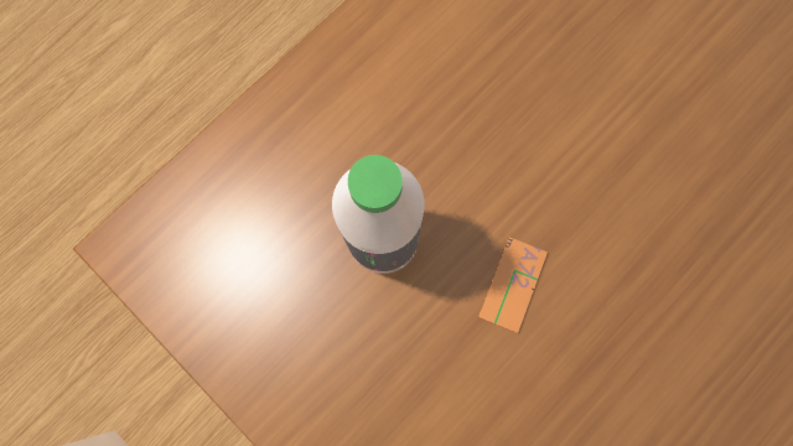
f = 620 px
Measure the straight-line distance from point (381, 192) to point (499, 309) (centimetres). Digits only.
20.4
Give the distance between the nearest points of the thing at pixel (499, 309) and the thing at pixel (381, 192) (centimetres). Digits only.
6.6
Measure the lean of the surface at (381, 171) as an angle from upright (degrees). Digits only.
90
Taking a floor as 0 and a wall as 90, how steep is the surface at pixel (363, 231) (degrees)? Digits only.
66
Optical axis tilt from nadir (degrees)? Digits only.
11
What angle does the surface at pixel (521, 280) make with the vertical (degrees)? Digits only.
90
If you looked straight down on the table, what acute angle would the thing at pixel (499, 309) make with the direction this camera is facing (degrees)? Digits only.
24
